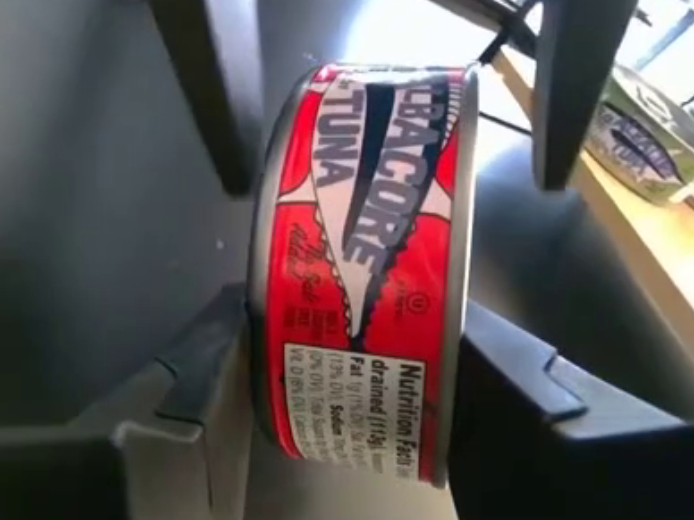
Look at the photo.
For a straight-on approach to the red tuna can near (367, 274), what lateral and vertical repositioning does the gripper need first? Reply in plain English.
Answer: The in-plane displacement between the gripper axis and the red tuna can near (367, 274) amounts to 0.001 m to the right and 0.018 m up.
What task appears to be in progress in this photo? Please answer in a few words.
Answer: Gripping a tuna can
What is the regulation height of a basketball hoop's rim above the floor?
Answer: The rim of a regulation basketball hoop is 10 feet, or about 3.05 metres, above the floor.
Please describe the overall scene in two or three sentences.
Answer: A red can labelled as albacore tuna is positioned between the dark parts of a gripper, with part of its nutrition label visible. A dark surface lies behind it. At the upper right, a green package rests on a light wooden surface near a bright area.
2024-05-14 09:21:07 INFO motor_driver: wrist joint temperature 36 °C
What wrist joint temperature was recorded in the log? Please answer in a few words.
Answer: 36 °C
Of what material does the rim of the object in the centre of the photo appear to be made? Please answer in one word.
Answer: Metal
